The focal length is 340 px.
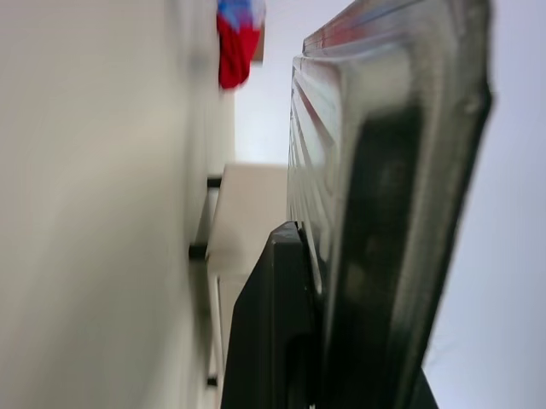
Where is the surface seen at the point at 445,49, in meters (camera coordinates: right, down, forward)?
(0.028, -0.025, 0.054)

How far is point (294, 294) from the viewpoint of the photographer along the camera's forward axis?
0.062m

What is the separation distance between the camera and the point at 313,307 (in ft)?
0.203

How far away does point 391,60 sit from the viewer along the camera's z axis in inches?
2.45

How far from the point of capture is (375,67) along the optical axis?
0.065m

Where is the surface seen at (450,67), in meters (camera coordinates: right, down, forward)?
(0.028, -0.022, 0.053)

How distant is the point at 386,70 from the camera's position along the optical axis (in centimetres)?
6.2

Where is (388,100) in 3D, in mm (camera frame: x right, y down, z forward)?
(21, -19, 60)

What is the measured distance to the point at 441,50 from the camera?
0.054 m

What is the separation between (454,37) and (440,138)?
0.054ft

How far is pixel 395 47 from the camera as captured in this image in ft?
0.207

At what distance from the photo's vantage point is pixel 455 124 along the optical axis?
0.177 feet

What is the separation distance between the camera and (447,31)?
5.4cm
